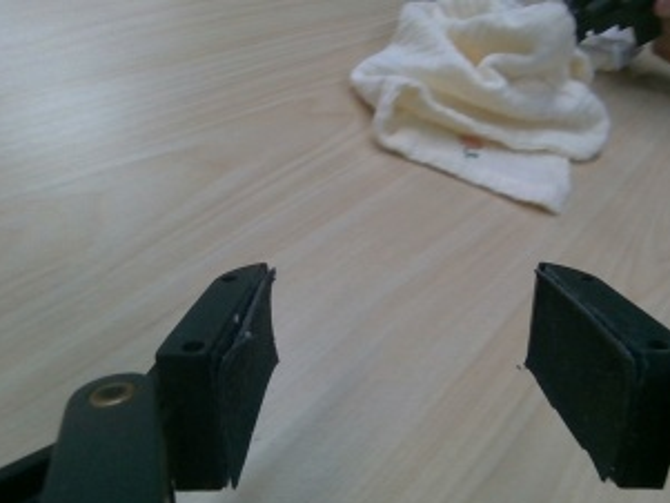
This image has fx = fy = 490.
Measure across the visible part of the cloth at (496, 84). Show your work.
True size ~ 14.5 cm
Opposite edges: (391, 43), (608, 129)
Apparent size = sqrt((608 - 391)**2 + (129 - 43)**2) = 233 px
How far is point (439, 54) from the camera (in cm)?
27.0
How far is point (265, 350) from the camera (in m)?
0.09
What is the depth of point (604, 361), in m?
0.07
